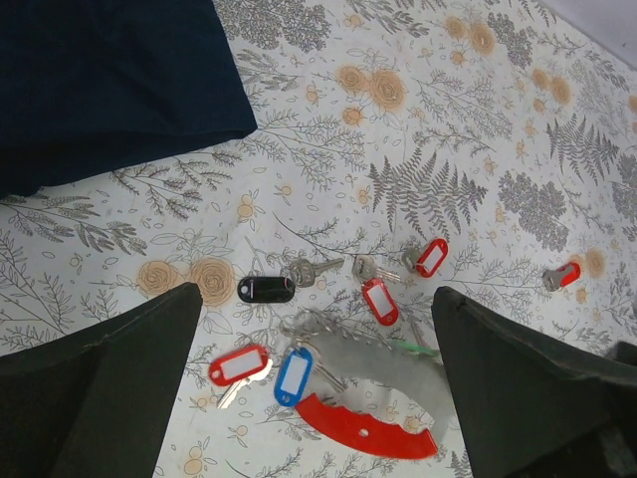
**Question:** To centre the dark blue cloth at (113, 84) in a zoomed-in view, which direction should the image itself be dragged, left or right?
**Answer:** right

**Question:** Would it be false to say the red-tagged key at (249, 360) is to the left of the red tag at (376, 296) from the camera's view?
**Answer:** no

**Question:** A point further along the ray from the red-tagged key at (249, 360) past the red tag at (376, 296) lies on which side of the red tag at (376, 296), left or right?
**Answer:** right

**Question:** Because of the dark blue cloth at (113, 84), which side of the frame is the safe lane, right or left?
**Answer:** right

